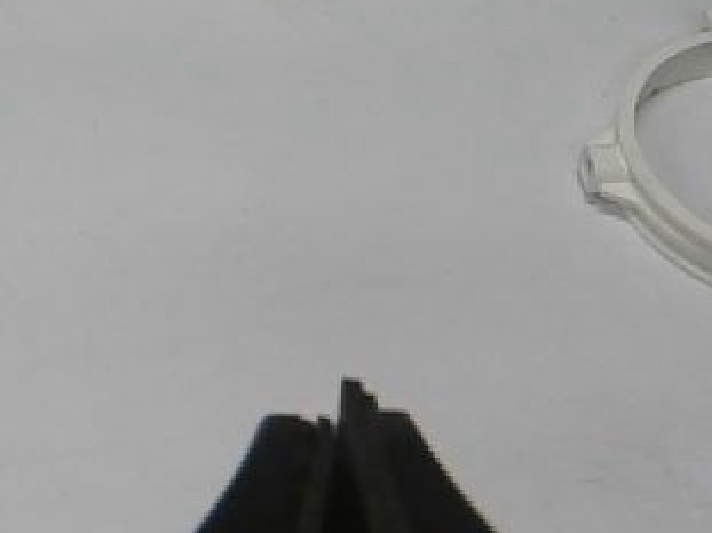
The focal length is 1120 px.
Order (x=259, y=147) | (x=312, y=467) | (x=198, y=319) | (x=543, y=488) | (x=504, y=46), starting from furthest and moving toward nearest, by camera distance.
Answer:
(x=504, y=46)
(x=259, y=147)
(x=198, y=319)
(x=543, y=488)
(x=312, y=467)

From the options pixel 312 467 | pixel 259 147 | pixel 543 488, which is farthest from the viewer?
pixel 259 147

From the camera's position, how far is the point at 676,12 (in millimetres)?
484

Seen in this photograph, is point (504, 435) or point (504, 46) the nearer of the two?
point (504, 435)

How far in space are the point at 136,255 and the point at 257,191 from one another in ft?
0.168

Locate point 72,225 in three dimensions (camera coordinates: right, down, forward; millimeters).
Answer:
(-100, -14, 391)

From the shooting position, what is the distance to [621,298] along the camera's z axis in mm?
392

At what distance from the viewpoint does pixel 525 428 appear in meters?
0.359

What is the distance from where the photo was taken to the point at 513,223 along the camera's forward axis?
40.9cm

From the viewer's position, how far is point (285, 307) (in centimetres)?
37.9

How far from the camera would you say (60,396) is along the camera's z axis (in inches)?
13.87

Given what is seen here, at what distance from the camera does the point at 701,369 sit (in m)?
0.378

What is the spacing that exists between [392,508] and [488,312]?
0.951 feet

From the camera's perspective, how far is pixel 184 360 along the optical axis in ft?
1.194

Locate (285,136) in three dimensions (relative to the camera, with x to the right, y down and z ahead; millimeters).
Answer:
(-27, -50, 425)

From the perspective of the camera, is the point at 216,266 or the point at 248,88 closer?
the point at 216,266

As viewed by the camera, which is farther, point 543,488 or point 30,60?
point 30,60

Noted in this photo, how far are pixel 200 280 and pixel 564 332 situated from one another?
0.125 metres

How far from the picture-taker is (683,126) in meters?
0.444

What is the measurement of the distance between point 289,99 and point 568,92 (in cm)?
11.3

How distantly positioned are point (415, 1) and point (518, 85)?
0.062m

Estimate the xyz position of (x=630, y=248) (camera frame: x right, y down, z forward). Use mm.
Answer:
(99, -7, 407)

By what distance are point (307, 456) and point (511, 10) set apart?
39.3 cm
